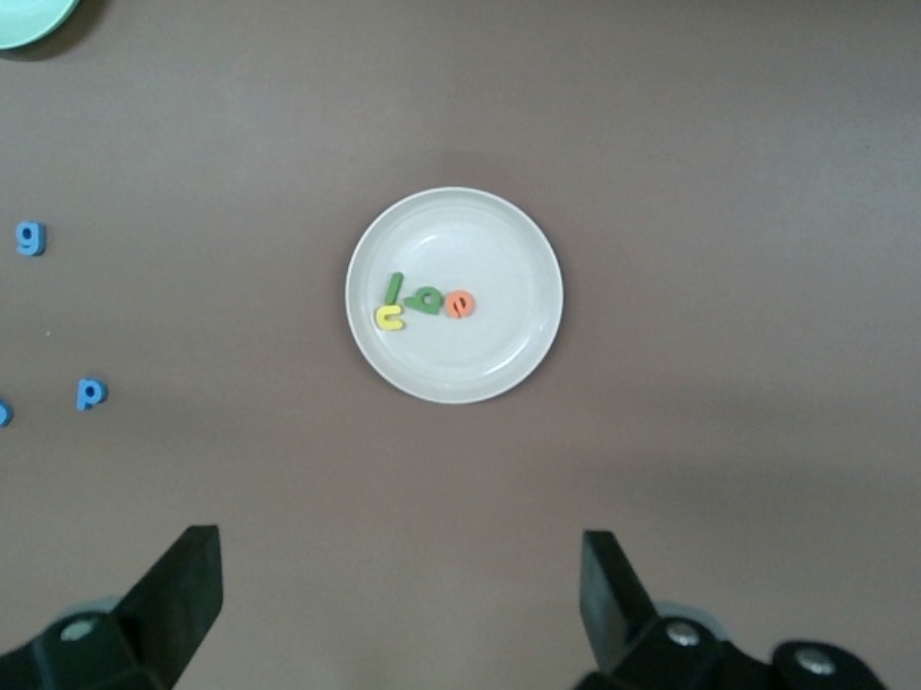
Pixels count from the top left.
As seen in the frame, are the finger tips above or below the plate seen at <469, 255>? below
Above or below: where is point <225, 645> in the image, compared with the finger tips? below
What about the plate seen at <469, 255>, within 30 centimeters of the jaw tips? no
